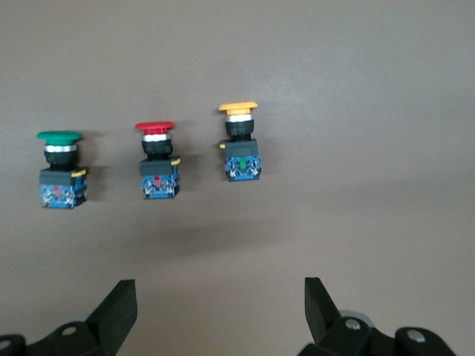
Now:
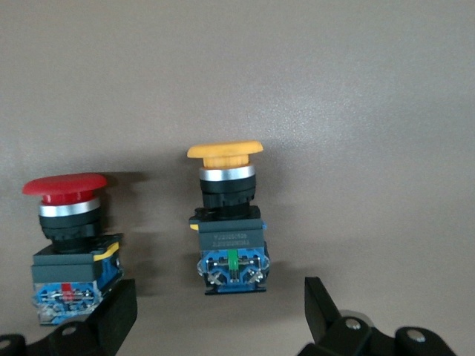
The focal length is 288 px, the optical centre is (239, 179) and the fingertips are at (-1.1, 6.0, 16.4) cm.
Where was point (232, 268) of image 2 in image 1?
[242, 168]
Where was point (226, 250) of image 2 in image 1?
[239, 157]
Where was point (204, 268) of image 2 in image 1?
[228, 167]
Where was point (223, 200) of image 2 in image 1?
[237, 131]
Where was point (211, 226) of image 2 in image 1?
[231, 145]
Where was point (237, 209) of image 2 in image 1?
[244, 136]
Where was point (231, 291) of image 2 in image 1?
[242, 179]
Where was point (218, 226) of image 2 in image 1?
[235, 145]
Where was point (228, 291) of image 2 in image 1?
[240, 179]
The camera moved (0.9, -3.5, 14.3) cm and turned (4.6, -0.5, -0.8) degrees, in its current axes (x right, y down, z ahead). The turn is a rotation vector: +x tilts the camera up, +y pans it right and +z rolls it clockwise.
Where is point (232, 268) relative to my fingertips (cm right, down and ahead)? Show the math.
Match in image 1: (242, 168)
Lens distortion: small
With the camera's turn undone = (242, 168) rotated by (-4.6, 0.5, 0.8) degrees = (245, 191)
Disparity in y = 191 - 268 = -77 px
Pixels from centre = 191 - 179 = 12 px
Depth = (focal length * move down - pixels from centre * move ahead) / disparity = (288 * (-3.5) - 12 * 14.3) / (-77) = (-1008 - 171.6) / (-77) = -1179.6 / (-77) = 15.3 cm
Right of the camera = (x - centre x) * depth / focal length = (232 - 239) * 15.3 / 288 = -0.4 cm
Down from the camera = (y - centre y) * depth / focal length = (268 - 179) * 15.3 / 288 = 4.7 cm
From the fingertips = (right, down, depth) - fingertips = (-0.4, 4.7, 15.3) - (-1.1, 6.0, 16.4) = (0.7, -1.3, -1.1) cm
If I closed now, would that point be between the fingertips? maybe
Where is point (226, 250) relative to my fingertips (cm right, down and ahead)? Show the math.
Match in image 1: (239, 157)
Lens distortion: small
With the camera's turn undone = (239, 157) rotated by (-4.6, 0.5, 0.8) degrees = (242, 180)
Disparity in y = 180 - 250 = -70 px
Pixels from centre = 180 - 179 = 1 px
Depth = (focal length * move down - pixels from centre * move ahead) / disparity = (288 * (-3.5) - 1 * 14.3) / (-70) = (-1008 - 14.3) / (-70) = -1022.3 / (-70) = 14.6 cm
Right of the camera = (x - centre x) * depth / focal length = (226 - 239) * 14.6 / 288 = -0.7 cm
Down from the camera = (y - centre y) * depth / focal length = (250 - 179) * 14.6 / 288 = 3.6 cm
From the fingertips = (right, down, depth) - fingertips = (-0.7, 3.6, 14.6) - (-1.1, 6.0, 16.4) = (0.4, -2.4, -1.8) cm
If I closed now, would that point be between the fingertips? no
